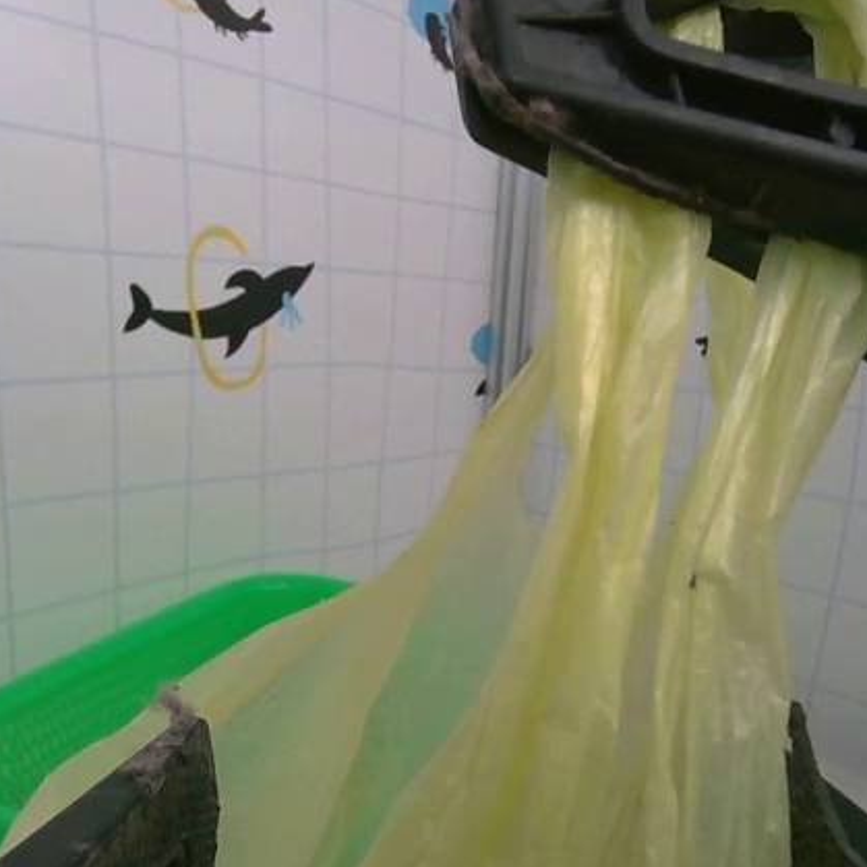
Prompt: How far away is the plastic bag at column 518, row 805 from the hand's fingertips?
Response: 1.5 cm

